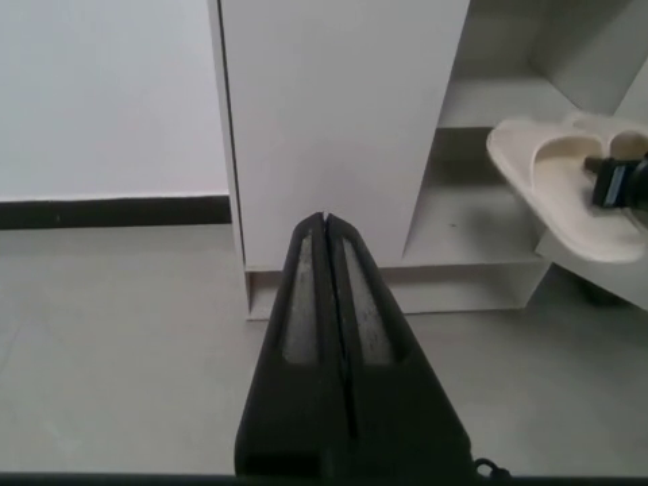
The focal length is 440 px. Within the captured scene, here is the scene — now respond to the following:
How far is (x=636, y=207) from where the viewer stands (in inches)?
14.98

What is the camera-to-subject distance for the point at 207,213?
2.814ft

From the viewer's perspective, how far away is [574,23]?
63.0 centimetres

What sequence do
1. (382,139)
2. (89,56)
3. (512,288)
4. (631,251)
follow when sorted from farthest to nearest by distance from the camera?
(512,288)
(89,56)
(382,139)
(631,251)

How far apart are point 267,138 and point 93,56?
0.375 meters

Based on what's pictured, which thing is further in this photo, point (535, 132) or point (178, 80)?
point (178, 80)

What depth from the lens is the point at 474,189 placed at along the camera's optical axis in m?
0.806

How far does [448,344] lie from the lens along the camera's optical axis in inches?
29.75

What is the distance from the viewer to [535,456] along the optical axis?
0.648 m

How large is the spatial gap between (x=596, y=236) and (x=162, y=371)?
59.8 cm

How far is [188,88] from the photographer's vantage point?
2.299ft

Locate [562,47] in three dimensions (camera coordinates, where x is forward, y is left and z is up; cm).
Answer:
(65.6, -34.1, 28.1)

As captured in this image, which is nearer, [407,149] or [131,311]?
[407,149]

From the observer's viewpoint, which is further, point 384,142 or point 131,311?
point 131,311

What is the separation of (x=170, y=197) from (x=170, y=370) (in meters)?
0.333

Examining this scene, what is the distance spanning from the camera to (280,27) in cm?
41.2

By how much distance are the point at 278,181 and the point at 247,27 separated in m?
0.181

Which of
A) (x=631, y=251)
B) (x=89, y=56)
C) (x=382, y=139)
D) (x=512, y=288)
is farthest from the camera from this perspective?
(x=512, y=288)

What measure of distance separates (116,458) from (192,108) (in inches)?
21.67

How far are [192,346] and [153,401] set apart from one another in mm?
105

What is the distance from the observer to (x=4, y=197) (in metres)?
0.786

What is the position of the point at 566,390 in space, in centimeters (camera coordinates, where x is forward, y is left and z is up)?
(72.3, -38.6, -23.7)

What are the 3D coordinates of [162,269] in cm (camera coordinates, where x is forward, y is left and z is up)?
(79.5, 30.3, -4.9)
